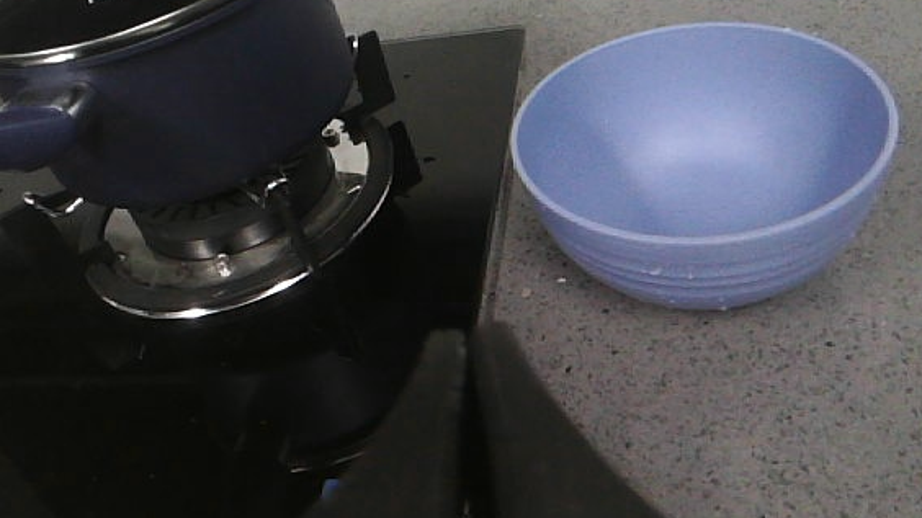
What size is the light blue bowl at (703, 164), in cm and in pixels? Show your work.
Physical size ≈ 13.6 cm
Edge pixels: (515, 165), (888, 165)
Apparent size = 888 − 515 = 373 px
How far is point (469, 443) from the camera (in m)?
0.093
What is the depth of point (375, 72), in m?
0.479
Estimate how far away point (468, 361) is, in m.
0.101
